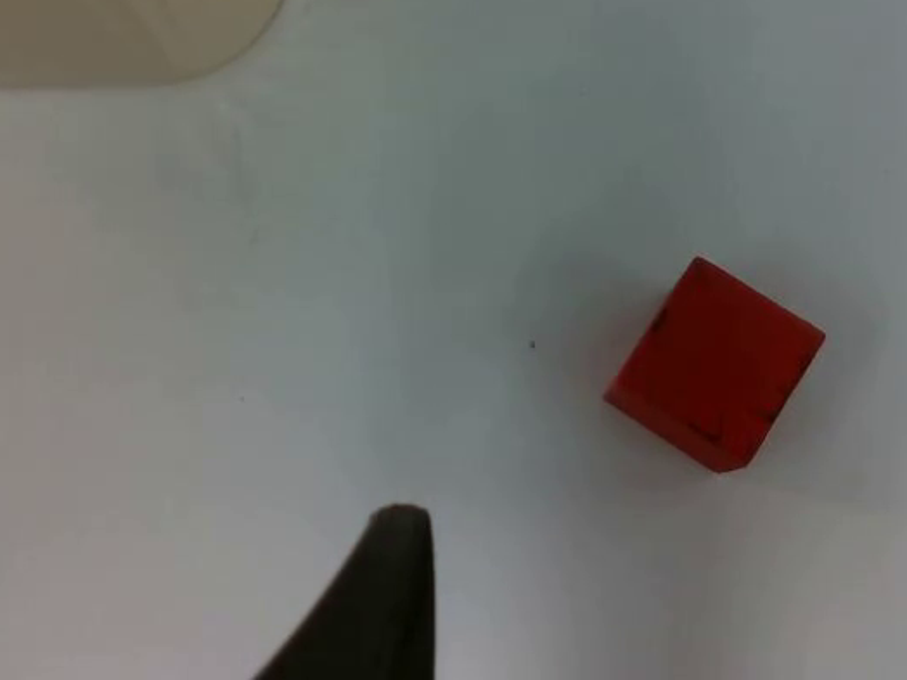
Could you tell me the width of the red block?
Probably around 4.9 centimeters.

Estimate depth: the red block.
Its depth is about 33.6 centimeters.

